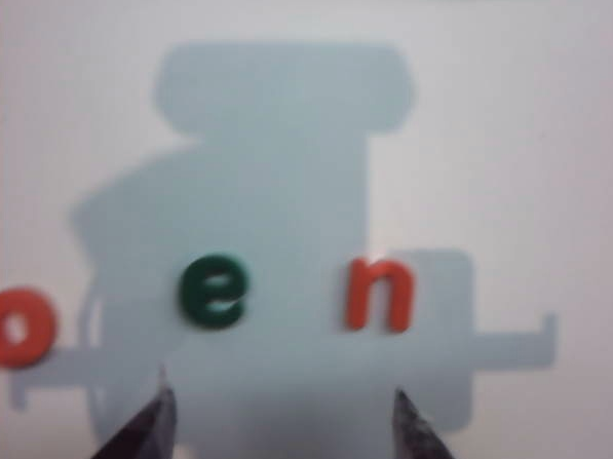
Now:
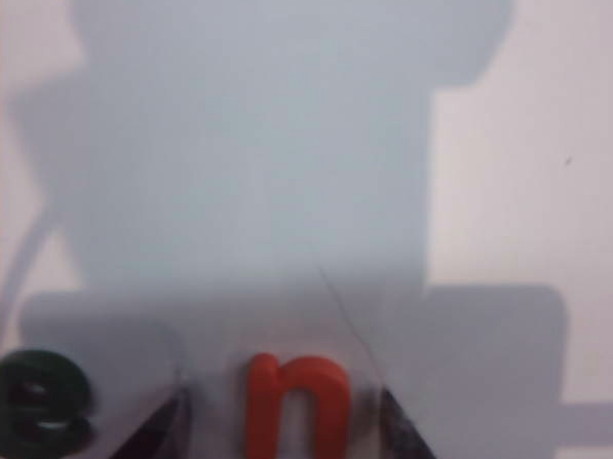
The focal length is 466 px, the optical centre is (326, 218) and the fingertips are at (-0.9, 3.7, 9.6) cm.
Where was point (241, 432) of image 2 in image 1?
[342, 311]
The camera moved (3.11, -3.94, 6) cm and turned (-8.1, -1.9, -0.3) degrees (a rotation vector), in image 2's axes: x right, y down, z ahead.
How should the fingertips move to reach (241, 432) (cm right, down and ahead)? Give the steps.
Same point in image 1: (342, 311)
Lens distortion: small
Corrected for the turn = (342, 311) rotated by (8.1, 1.9, 0.3) degrees = (357, 244)
Parallax in y = 244 - 432 = -188 px
Pixels from centre = 244 - 218 = 26 px
Depth = (focal length * move down - pixels from centre * move ahead) / parallax = (466 * (-3.94) - 26 * 6) / (-188) = (-1836.04 - 156) / (-188) = -1992.04 / (-188) = 10.6 cm
Right of the camera = (x - centre x) * depth / focal length = (241 - 326) * 10.6 / 466 = -1.9 cm
Down from the camera = (y - centre y) * depth / focal length = (432 - 218) * 10.6 / 466 = 4.9 cm
Offset = (right, down, depth) - fingertips = (-1.9, 4.9, 10.6) - (-0.9, 3.7, 9.6) = (-1.0, 1.2, 1.0) cm
Is that point where the fingertips would close? maybe
